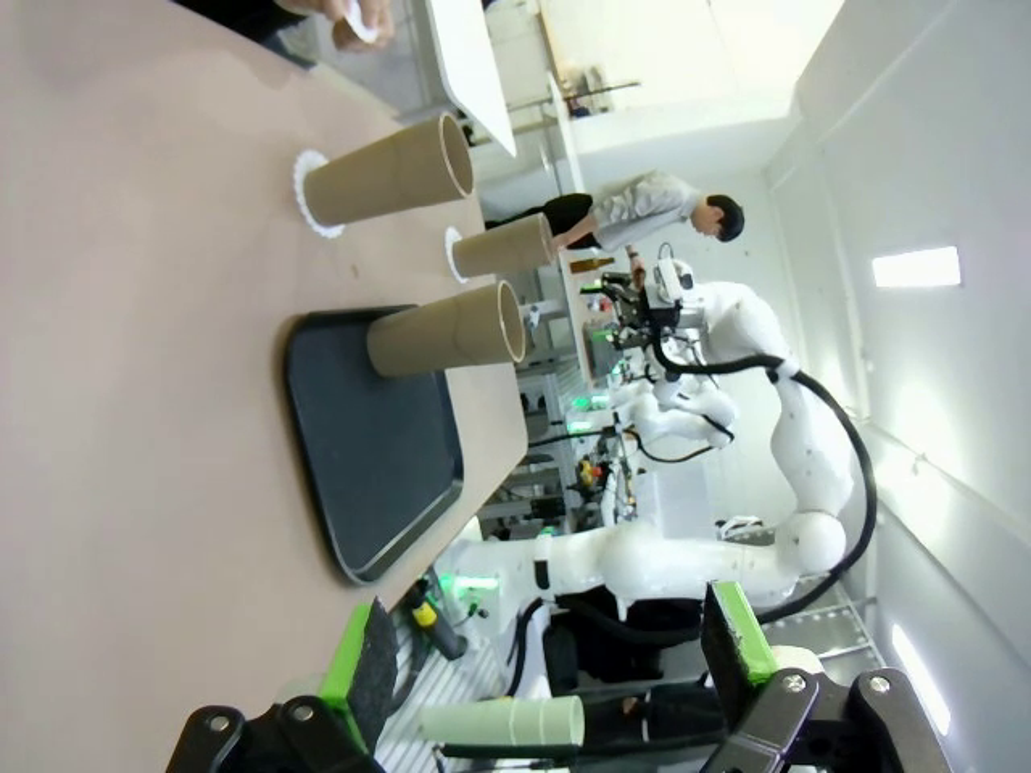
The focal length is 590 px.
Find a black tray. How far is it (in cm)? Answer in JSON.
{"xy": [377, 438], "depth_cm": 61.5}
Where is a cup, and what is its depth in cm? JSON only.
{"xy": [421, 168], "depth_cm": 50.1}
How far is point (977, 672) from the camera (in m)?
2.191
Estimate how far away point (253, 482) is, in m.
0.421
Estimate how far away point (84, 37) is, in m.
0.271
